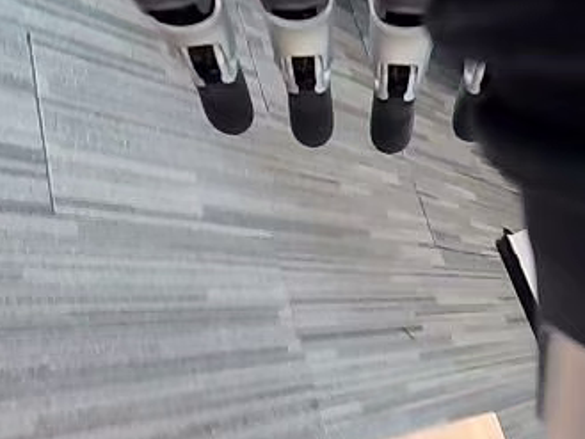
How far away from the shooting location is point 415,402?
40.43 inches

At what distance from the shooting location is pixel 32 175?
755mm

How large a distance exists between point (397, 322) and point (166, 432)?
56.4cm

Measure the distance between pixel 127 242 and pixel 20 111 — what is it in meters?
0.220

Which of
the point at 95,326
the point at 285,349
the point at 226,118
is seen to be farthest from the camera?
the point at 285,349

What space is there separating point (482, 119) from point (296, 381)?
2.765 ft

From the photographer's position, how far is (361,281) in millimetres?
1096

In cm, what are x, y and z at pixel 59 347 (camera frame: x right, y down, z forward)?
(-26.7, 15.0, 66.8)

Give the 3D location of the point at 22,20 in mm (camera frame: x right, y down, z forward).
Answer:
(-386, -287, 865)

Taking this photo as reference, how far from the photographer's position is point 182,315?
0.788m

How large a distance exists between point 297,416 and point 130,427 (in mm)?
262

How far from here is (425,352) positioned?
1.126m

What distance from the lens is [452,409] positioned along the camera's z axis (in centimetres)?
109.9

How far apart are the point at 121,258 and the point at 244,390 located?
0.831 ft

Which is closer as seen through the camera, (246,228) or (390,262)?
(246,228)

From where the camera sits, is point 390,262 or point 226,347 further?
point 390,262

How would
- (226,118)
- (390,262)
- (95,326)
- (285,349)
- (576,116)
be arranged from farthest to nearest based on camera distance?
1. (390,262)
2. (285,349)
3. (95,326)
4. (226,118)
5. (576,116)

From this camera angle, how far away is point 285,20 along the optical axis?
0.468 feet

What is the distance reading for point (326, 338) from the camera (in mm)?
952

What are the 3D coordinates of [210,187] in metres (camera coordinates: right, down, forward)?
(-0.135, -0.053, 0.942)

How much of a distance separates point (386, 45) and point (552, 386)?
0.359 ft

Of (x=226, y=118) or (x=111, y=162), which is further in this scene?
(x=111, y=162)

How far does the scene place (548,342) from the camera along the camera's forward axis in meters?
0.067
